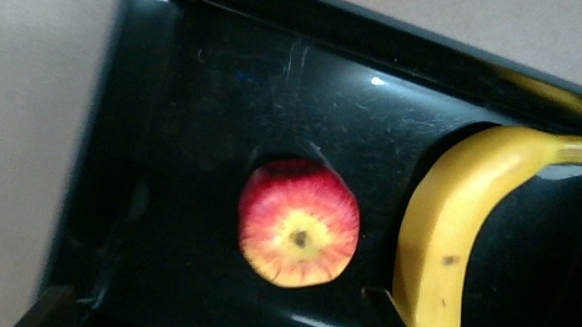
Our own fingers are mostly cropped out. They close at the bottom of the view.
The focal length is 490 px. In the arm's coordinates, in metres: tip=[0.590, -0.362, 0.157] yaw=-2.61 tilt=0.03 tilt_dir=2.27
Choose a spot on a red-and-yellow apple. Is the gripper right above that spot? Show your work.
Red-and-yellow apple: pixel (299, 207)
Where the gripper would land: (232, 198)
Gap right in the picture ≈ 0.037 m
Gap up in the picture ≈ 0.013 m
Picture right, in the arm's axes = (cos(yaw), sin(yaw)) = (cos(-2.61), sin(-2.61)) = (-0.862, -0.507)
Picture up, in the arm's axes = (-sin(yaw), cos(yaw)) = (0.507, -0.862)
Move = gap right × picture right + gap up × picture up = 0.037 × (-0.862, -0.507) + 0.013 × (0.507, -0.862) = (-0.025, -0.030) m
Goal = tip + move = (0.590, -0.362) + (-0.025, -0.030) = (0.565, -0.392) m
Length of the move = √((-0.025)² + (-0.030)²) = 0.039 m
Lined up (within 0.02 m)? 0.039 ≥ 0.02, so no
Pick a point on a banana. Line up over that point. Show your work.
Banana: pixel (482, 169)
Where the gripper would land: (232, 198)
Gap right in the picture ≈ 0.148 m
Gap up in the picture ≈ 0.023 m
Picture right, in the arm's axes = (cos(yaw), sin(yaw)) = (cos(-2.61), sin(-2.61)) = (-0.862, -0.507)
Picture up, in the arm's axes = (-sin(yaw), cos(yaw)) = (0.507, -0.862)
Move = gap right × picture right + gap up × picture up = 0.148 × (-0.862, -0.507) + 0.023 × (0.507, -0.862) = (-0.116, -0.095) m
Goal = tip + move = (0.590, -0.362) + (-0.116, -0.095) = (0.474, -0.457) m
Length of the move = √((-0.116)² + (-0.095)²) = 0.150 m
Lined up to begin with (within 0.02 m)? 0.150 ≥ 0.02, so no
